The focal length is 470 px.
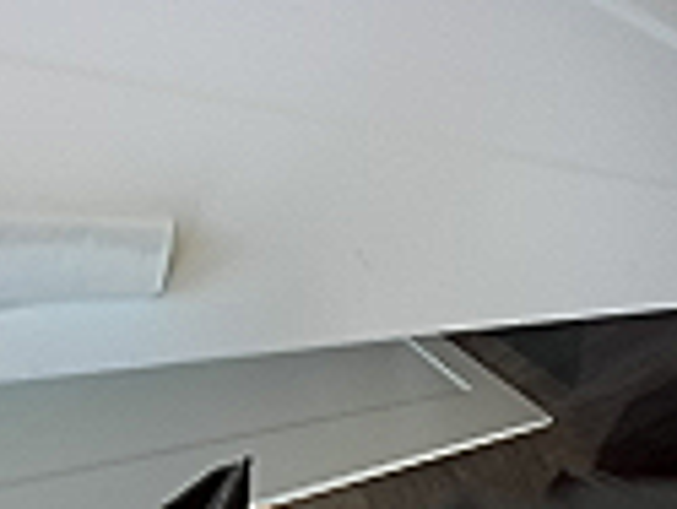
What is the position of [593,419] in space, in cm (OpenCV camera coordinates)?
(47.3, 30.8, 89.4)

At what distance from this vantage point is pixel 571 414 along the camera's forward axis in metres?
0.93

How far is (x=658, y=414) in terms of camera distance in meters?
0.81

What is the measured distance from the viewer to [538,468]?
0.98 m

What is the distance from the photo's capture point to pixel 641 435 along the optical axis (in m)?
0.83

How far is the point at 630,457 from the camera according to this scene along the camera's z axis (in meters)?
0.84

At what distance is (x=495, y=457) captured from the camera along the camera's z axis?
1.05 meters

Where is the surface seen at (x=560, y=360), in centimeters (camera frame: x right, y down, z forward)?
(43.7, 20.9, 94.8)

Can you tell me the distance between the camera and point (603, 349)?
2.901ft

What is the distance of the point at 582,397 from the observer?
0.91 m

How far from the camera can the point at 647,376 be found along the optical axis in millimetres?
827

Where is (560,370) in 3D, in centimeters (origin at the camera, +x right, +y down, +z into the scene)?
(43.6, 23.0, 94.7)
